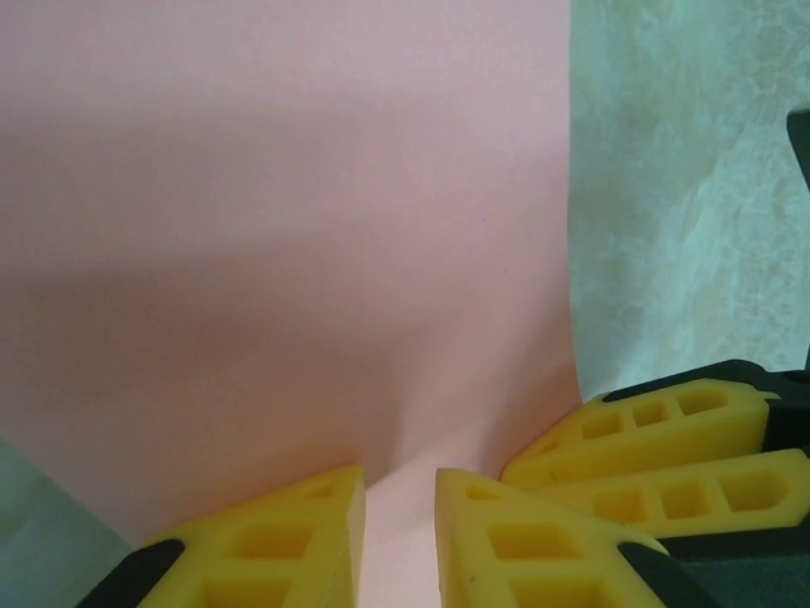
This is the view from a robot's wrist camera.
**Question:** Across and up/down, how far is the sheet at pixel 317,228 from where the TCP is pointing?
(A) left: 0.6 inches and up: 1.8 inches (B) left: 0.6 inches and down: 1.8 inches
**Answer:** A

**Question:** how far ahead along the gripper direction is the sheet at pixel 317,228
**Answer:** 0.5 inches

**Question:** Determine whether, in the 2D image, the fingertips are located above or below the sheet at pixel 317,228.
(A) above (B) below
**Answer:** B

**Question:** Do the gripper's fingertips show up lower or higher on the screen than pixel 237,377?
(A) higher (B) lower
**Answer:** B

